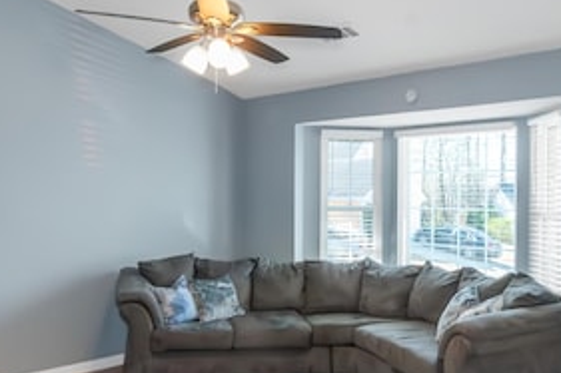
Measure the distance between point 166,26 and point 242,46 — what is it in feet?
6.19

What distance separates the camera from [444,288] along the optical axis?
4264mm

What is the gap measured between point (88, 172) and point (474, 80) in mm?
3112

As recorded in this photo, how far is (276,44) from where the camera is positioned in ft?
14.8

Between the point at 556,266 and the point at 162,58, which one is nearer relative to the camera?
the point at 556,266

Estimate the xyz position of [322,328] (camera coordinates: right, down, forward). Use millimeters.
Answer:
(338, 1096, 4302)

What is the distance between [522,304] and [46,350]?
3526 millimetres

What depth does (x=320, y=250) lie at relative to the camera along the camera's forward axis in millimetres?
5681

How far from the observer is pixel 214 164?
5784 millimetres

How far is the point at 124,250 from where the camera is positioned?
199 inches

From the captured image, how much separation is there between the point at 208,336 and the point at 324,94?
2.44m

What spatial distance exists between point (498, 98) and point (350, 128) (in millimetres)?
1833

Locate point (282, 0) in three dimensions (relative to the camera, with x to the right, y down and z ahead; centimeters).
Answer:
(4, -119, 376)

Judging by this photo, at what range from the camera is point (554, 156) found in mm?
3998

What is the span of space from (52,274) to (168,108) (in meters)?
1.74

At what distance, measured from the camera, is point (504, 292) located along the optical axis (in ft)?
11.4

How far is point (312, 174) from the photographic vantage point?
568 cm

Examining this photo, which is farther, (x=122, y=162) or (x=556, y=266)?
(x=122, y=162)

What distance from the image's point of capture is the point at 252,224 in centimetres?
591

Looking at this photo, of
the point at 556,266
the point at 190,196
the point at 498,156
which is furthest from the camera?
the point at 190,196

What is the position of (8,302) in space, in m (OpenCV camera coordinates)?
(-1.92, 0.85, 4.37)

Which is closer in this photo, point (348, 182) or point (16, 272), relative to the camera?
point (16, 272)

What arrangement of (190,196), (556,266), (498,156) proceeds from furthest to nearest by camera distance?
1. (190,196)
2. (498,156)
3. (556,266)
